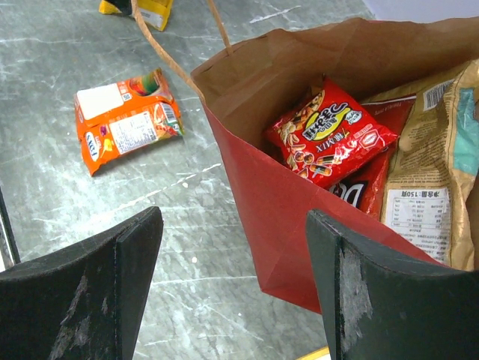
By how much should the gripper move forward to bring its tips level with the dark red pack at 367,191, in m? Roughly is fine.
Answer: 0.09 m more.
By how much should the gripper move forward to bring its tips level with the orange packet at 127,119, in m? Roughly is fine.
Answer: 0.27 m more.
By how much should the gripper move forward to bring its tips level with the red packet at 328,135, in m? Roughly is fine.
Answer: 0.15 m more.
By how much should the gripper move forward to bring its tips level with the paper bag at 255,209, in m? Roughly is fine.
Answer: 0.07 m more.
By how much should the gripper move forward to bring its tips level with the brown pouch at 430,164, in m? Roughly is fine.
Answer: 0.10 m more.
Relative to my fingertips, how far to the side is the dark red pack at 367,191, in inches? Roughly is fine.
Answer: Looks like 5 in right.
